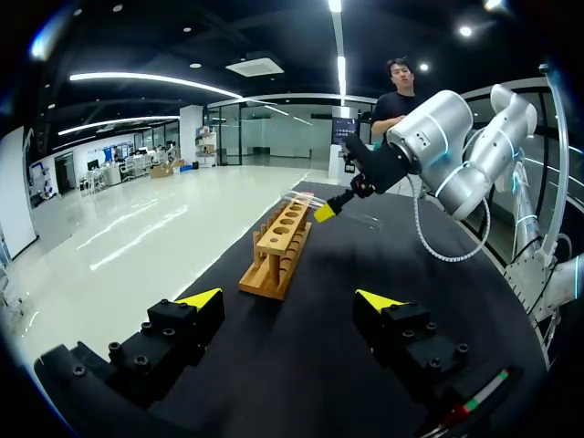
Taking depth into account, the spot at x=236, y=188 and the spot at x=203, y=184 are 1.03m apart.
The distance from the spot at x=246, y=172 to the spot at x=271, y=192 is 1.86m.
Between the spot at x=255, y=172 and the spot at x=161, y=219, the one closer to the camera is the spot at x=161, y=219.
